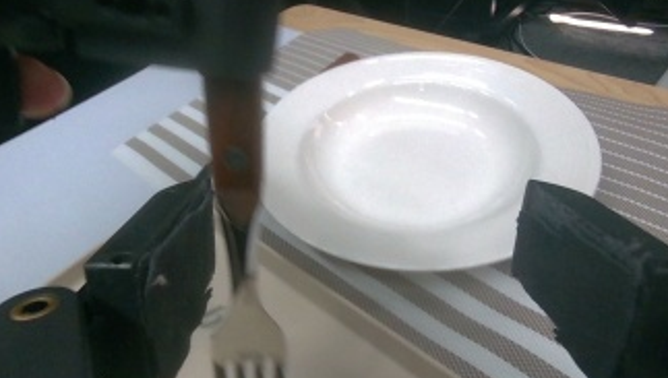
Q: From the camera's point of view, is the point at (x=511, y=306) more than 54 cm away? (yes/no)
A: No.
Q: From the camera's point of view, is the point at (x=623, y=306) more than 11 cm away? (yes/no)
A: No.
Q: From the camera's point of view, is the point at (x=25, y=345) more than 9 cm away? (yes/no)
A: No.
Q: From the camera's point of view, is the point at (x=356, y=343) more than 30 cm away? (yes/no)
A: No.
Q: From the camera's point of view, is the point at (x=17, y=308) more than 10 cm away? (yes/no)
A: No.
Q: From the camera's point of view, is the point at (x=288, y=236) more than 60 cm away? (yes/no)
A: No.
